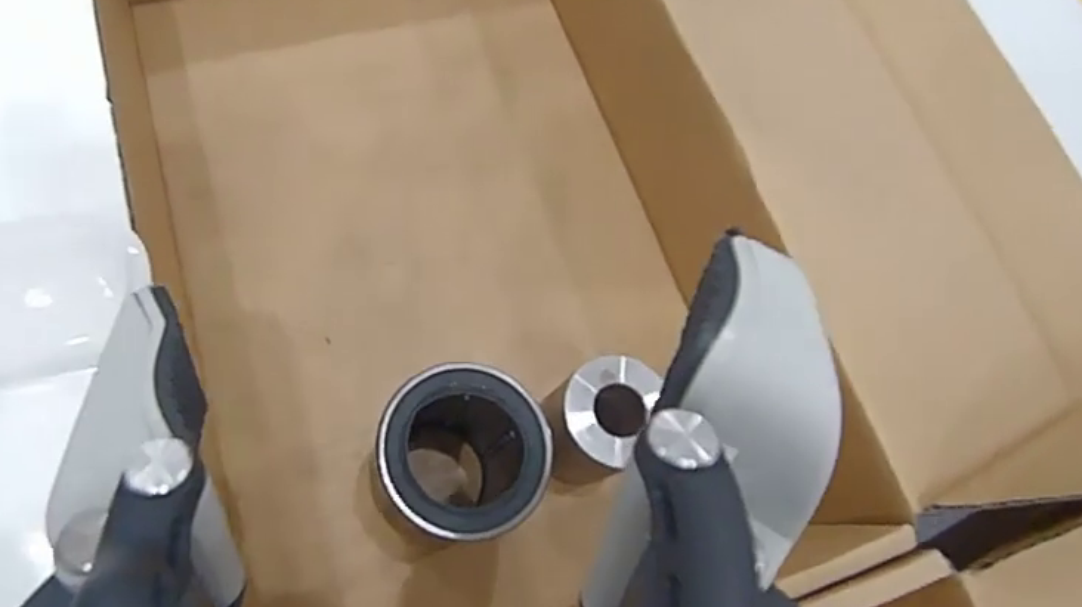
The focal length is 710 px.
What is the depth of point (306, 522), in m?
0.258
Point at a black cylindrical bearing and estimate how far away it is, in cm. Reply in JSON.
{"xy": [476, 427], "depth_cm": 23.7}
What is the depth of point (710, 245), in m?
0.283
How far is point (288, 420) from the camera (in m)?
0.270
